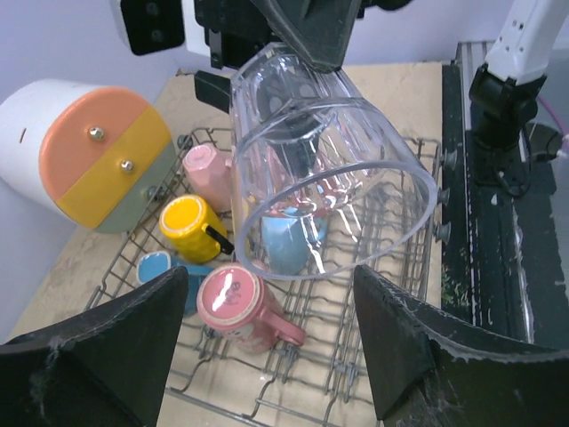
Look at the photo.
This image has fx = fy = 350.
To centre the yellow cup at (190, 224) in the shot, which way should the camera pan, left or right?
left
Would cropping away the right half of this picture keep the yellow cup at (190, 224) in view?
yes
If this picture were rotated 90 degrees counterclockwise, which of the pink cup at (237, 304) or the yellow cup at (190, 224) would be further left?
the yellow cup
